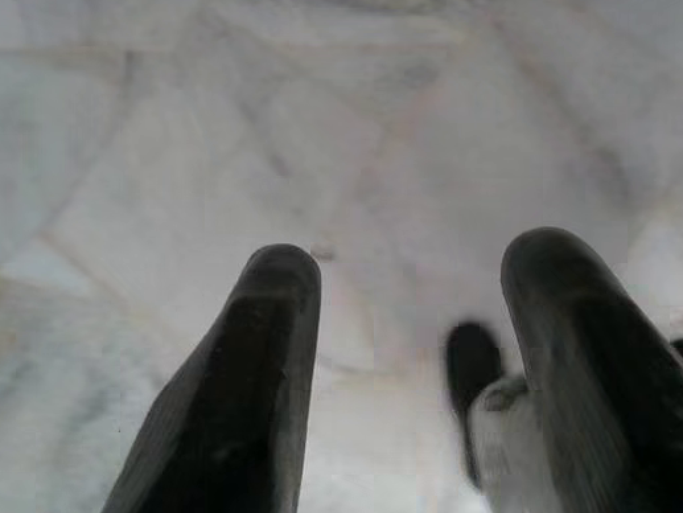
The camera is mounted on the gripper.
Please tell me the depth of pixel (249, 187) as seen from the camera. Answer: The camera is 0.689 m from pixel (249, 187).
What distance is pixel (45, 3) from the camera at? Answer: Looks like 0.830 m.
Give the depth of pixel (474, 62) relative to the camera. Answer: Somewhere near 0.645 m.
What's the z-distance of pixel (396, 213) from the camera? Answer: About 0.653 m from the camera.
If I'm looking through this camera, how far away is pixel (638, 221)? Answer: I'd estimate 0.607 m.
Range to pixel (663, 291)? Answer: 0.600 m or so.
What is the true 3D distance from pixel (342, 151) to pixel (45, 3)? Answer: approx 0.542 m
Camera-to-pixel (342, 151) range? Answer: The depth is 0.668 m.
